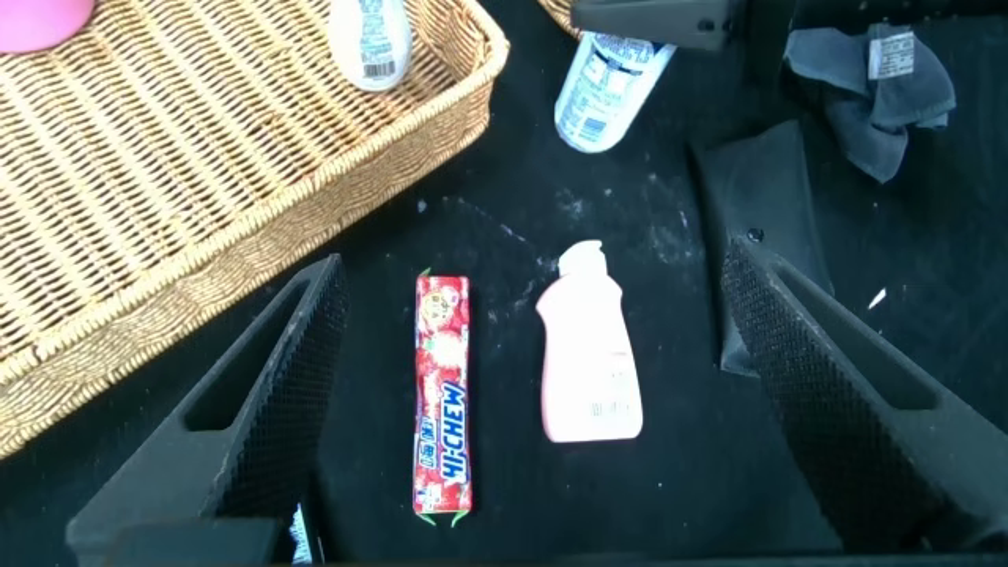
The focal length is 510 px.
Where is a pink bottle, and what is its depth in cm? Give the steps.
Position in the image: (588, 363)
Edges: (582, 242), (593, 440)
Apparent size = √((593 − 582)² + (440 − 242)²) = 198 px
Actual size ≈ 11.3 cm
Depth = focal length × actual size ÷ apparent size = 510 × 11.3 ÷ 198 = 29.1 cm
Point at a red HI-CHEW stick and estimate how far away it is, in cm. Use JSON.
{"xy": [444, 392], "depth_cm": 27.1}
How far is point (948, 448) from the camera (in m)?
0.067
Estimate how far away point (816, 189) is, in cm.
37.4
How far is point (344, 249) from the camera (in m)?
0.306
